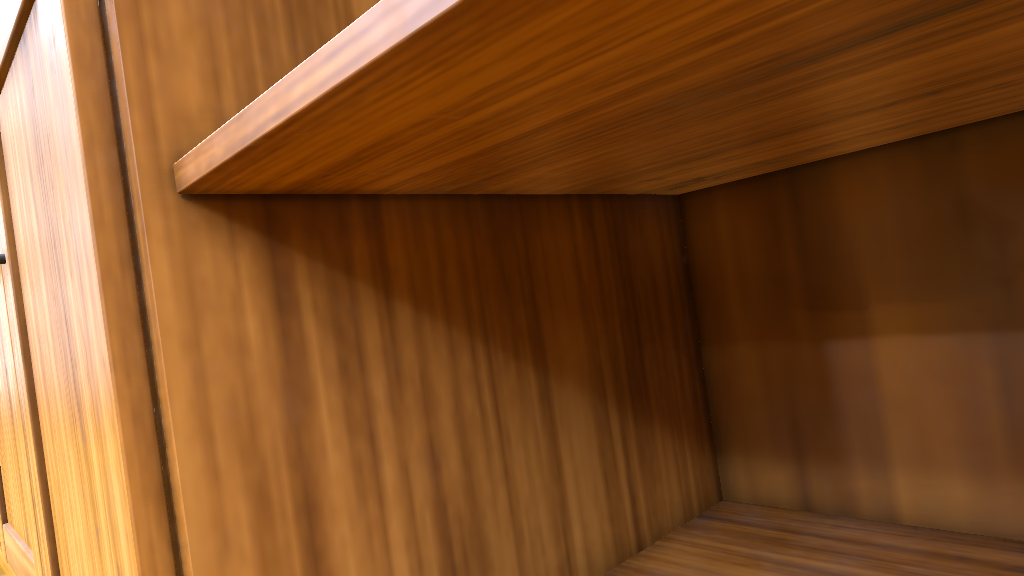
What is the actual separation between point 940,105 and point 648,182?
240mm

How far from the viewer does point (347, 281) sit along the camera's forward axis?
46.4 centimetres

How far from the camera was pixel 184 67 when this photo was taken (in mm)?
405

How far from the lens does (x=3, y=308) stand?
0.685m

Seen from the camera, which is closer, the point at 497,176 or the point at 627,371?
the point at 497,176

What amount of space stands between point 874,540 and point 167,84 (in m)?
0.666

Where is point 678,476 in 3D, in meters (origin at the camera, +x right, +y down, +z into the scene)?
(0.176, 0.200, 0.705)

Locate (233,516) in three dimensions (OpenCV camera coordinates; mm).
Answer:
(-166, 136, 396)

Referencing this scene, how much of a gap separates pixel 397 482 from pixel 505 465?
0.340ft

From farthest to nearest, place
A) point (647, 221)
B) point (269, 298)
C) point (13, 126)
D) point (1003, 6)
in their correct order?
point (647, 221), point (13, 126), point (269, 298), point (1003, 6)

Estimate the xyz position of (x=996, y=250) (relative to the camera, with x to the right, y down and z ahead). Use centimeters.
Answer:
(40.2, -3.1, 55.2)

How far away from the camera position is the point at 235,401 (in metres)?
0.404

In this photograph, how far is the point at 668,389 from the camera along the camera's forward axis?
2.328ft

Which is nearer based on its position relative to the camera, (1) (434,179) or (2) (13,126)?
(1) (434,179)

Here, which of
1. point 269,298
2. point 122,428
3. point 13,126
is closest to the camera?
point 122,428

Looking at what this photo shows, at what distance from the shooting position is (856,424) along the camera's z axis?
64.6 centimetres

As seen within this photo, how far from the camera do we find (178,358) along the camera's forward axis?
0.385 metres

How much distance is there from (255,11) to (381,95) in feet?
0.756

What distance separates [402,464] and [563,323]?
0.205 meters

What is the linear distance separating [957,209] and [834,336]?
15.6 cm

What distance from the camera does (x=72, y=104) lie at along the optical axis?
38.3 centimetres

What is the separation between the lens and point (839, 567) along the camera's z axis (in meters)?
0.557

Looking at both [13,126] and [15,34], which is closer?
[15,34]
